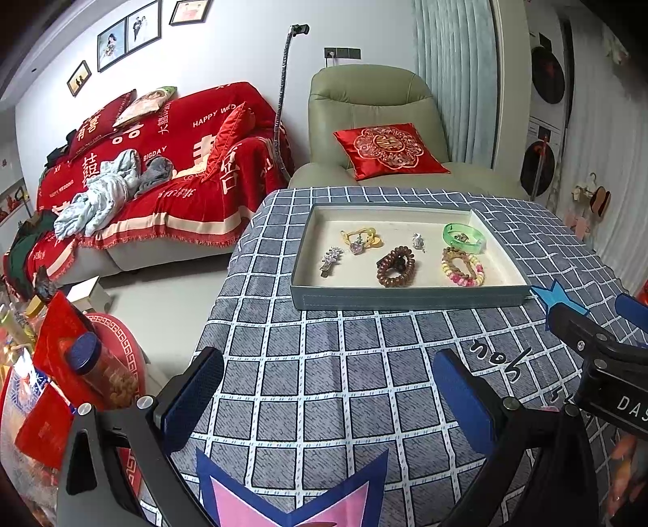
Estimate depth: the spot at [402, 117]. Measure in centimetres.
110.3 centimetres

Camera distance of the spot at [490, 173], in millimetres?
864 millimetres

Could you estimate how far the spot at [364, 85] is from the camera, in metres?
1.049 metres

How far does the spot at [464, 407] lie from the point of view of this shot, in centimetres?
7.3 centimetres

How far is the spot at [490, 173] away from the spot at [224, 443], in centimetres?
122.5 centimetres

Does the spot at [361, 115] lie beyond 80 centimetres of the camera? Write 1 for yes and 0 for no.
1

